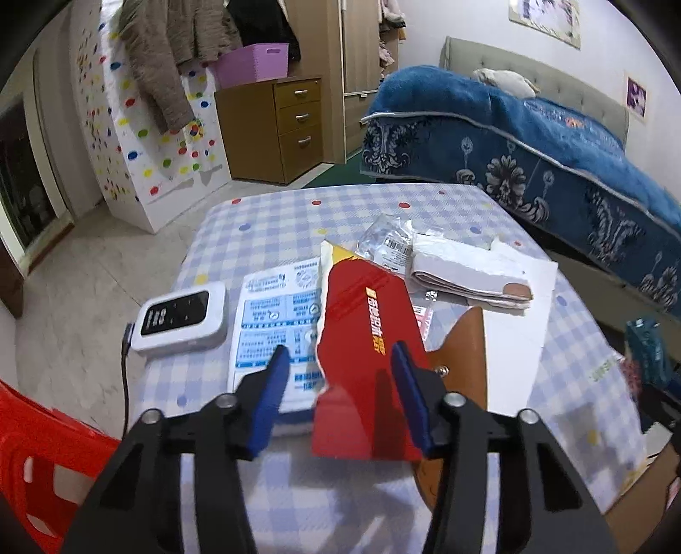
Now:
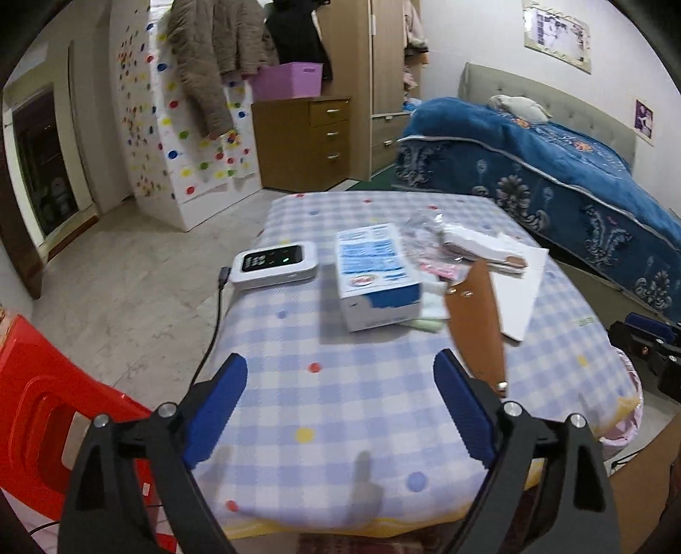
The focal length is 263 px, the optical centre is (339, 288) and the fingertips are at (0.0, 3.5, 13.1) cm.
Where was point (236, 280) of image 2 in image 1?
[135, 347]
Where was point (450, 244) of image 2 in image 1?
[422, 274]
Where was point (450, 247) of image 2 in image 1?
[421, 277]
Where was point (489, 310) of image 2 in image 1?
[475, 395]
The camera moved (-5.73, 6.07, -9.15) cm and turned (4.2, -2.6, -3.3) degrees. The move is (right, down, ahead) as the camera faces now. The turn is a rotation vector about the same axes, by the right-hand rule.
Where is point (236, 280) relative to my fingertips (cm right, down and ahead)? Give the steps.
Match in image 1: (135, 347)
Lens distortion: too large to triangulate
Depth by eye ≈ 26.3 cm
Right of the camera ≈ -11.0 cm
Down from the camera ≈ -0.8 cm
From the fingertips = (right, down, depth) − fingertips = (-11.0, -0.8, 26.3) − (0.0, 3.5, 13.1) = (-11.0, -4.3, 13.2) cm
If I closed now, would that point be between the fingertips? no
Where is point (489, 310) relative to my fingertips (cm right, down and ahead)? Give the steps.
Match in image 1: (475, 395)
Lens distortion: too large to triangulate
Depth by eye ≈ 21.5 cm
Right of the camera ≈ 13.9 cm
Down from the camera ≈ 2.1 cm
From the fingertips = (right, down, depth) − fingertips = (13.9, 2.1, 21.5) − (0.0, 3.5, 13.1) = (13.9, -1.4, 8.4) cm
If I closed now, would that point be between the fingertips? no
